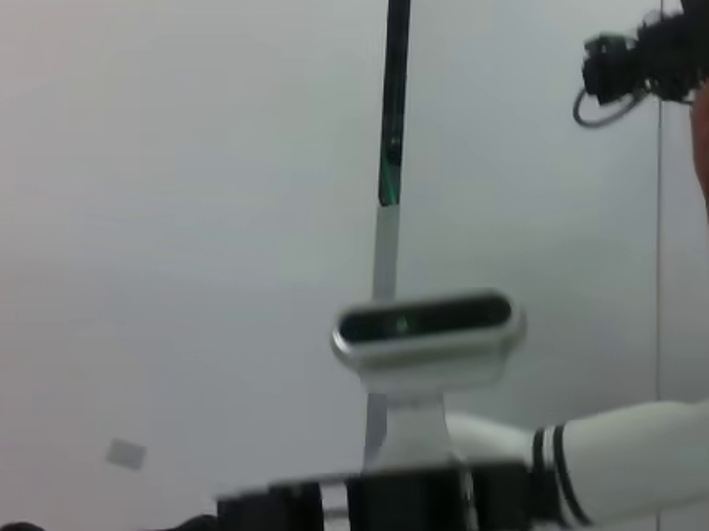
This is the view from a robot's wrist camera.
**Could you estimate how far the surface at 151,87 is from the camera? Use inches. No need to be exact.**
It's 36 in away.

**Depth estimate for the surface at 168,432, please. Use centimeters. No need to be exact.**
That's 85 cm.

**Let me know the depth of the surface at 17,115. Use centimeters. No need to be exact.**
Approximately 89 cm.

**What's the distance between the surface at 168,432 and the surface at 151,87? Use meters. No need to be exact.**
My estimate is 0.30 m.

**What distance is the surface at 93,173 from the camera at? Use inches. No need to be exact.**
Maybe 35 in.

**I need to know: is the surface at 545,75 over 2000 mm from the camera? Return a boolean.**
False

